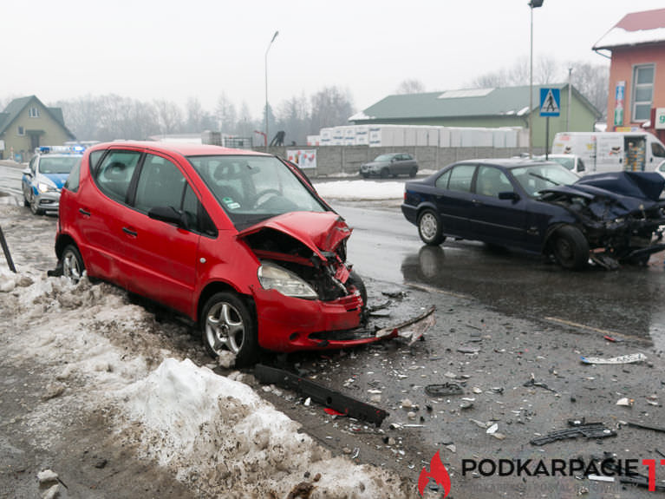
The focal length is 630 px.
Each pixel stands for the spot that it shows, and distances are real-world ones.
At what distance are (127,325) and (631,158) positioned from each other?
898 inches

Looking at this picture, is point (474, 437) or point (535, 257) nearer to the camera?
point (474, 437)

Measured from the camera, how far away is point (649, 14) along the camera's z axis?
31.3 m

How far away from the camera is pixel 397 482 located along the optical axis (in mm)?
3382

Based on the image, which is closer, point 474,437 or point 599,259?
point 474,437

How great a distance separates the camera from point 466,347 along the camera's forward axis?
19.2ft

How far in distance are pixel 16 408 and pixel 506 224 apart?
7.84 metres

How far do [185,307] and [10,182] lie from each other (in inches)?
1249

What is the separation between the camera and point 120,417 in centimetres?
430

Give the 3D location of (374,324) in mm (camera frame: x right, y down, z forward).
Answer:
(428, 749, 6289)

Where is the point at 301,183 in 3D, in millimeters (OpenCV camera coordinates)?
(-333, -706, 6720)

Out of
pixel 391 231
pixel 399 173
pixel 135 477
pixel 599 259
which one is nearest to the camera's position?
pixel 135 477

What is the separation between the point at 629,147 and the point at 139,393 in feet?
78.1

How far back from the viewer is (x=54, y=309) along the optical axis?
6.72 metres

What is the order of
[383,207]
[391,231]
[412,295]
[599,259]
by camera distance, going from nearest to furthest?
[412,295] < [599,259] < [391,231] < [383,207]

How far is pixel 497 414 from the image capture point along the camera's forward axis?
14.5 ft

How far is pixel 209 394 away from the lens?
414 centimetres

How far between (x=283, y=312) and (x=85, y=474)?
75.0 inches

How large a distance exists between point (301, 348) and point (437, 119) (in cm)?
6406

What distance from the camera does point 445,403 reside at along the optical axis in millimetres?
4612

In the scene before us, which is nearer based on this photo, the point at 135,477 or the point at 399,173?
the point at 135,477

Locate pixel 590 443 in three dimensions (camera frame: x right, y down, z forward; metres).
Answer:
(1.65, 1.24, 3.97)

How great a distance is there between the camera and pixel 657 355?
5.60 m
